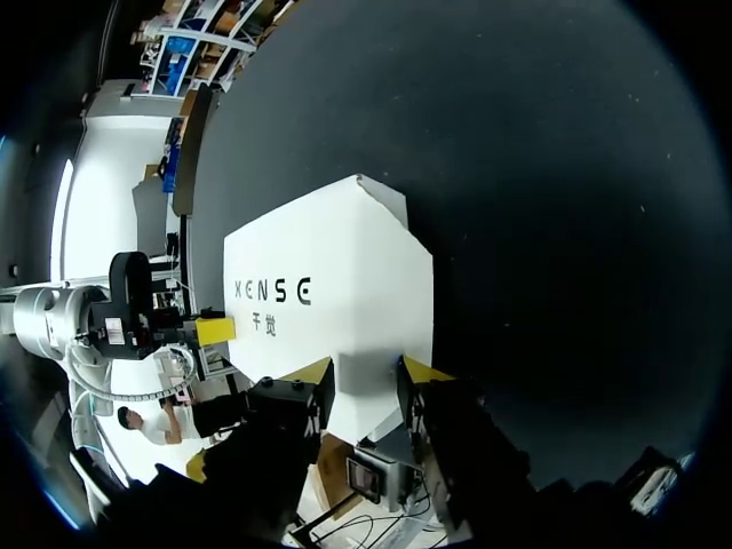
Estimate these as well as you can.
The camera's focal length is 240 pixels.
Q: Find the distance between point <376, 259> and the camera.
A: About 11.3 cm.
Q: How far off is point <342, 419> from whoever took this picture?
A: About 11.9 cm.
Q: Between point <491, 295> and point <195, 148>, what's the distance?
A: About 221.7 cm.
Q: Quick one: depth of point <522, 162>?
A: About 9.0 cm.
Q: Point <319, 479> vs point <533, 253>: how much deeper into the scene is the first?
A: About 77.4 cm.
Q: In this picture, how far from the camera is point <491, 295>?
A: About 10.7 cm.
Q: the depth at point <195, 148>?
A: About 138.1 cm.
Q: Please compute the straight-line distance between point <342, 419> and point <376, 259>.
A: About 9.1 cm.
